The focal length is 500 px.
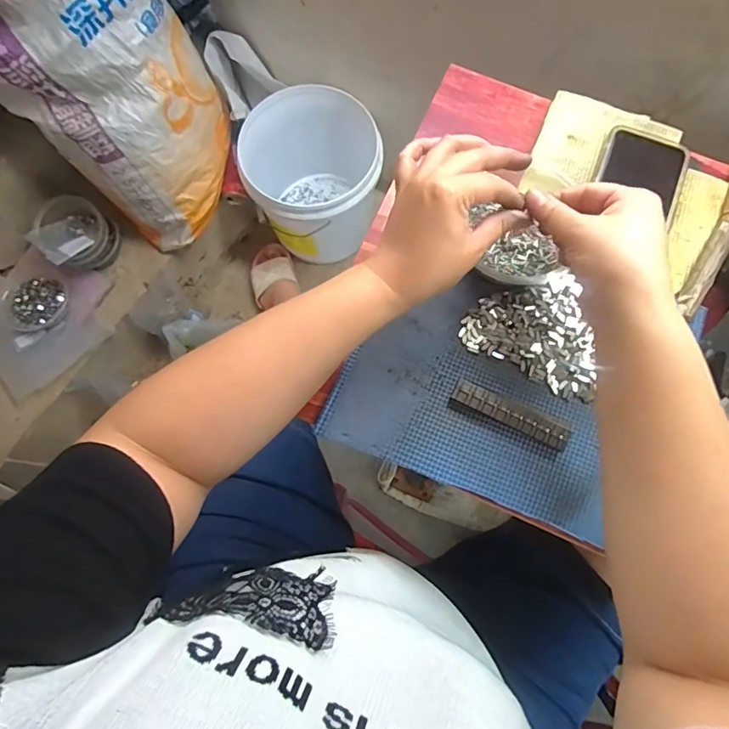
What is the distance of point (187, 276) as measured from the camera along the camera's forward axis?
1.110m

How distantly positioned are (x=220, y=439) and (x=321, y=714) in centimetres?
17.2

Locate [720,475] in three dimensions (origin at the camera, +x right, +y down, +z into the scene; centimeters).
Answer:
(19.6, 6.1, 27.4)

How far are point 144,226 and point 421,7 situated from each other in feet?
2.009

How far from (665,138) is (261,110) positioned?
0.715 metres

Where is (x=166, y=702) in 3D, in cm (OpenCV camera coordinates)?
(-8.3, 14.1, 20.8)

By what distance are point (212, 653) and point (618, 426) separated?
0.858 ft

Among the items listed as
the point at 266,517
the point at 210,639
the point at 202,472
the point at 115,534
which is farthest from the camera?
the point at 266,517

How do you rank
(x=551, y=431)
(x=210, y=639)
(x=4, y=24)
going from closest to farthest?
(x=210, y=639)
(x=551, y=431)
(x=4, y=24)

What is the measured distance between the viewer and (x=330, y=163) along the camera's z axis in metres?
1.068

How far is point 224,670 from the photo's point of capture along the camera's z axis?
0.231 m

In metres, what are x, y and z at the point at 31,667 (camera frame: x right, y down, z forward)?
(-0.141, 0.128, 0.210)

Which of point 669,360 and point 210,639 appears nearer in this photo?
point 210,639

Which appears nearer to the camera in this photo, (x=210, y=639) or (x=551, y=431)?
(x=210, y=639)

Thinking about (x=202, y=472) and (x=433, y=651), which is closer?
(x=433, y=651)

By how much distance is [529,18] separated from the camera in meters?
0.642

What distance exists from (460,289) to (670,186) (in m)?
0.226

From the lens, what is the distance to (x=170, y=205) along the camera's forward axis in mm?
913

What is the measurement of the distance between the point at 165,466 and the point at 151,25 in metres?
0.741

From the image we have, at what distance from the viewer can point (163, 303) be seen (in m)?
1.059

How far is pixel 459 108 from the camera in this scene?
1.684ft

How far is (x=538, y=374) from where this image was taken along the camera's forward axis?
42.3 centimetres

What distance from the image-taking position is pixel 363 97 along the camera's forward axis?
939mm
